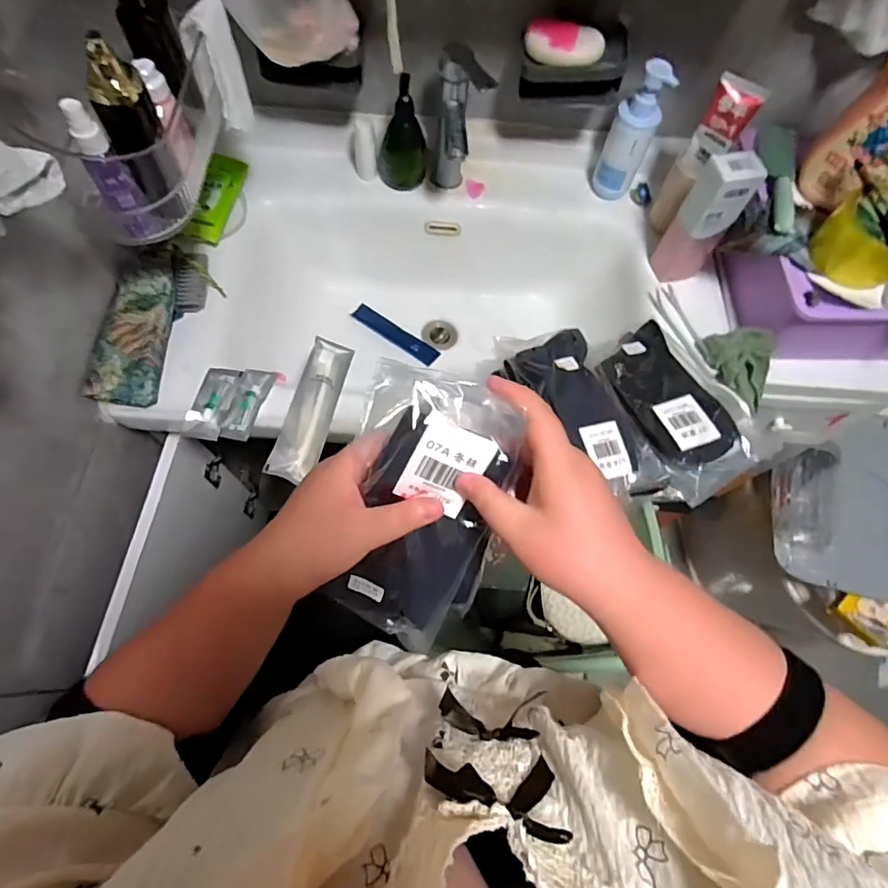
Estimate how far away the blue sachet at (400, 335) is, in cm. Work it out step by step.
Endpoints: (356, 309), (435, 360)
True span: about 15.6 cm
Span in pixels = sqrt((435 - 356)^2 + (360 - 309)^2) = 94 px
Focal length: about 510 px
Depth = focal length * true span / span in pixels = 510 * 15.6 / 94 = 84.6 cm
